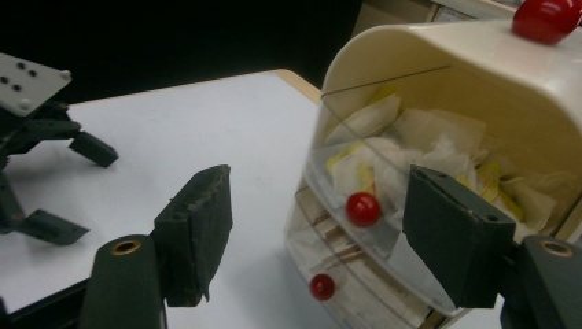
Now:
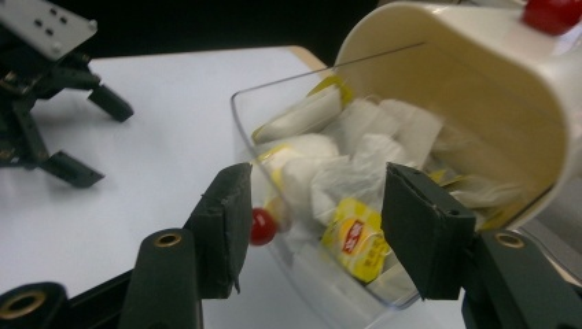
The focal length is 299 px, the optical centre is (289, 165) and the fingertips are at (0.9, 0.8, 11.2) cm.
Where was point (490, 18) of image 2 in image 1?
[478, 32]
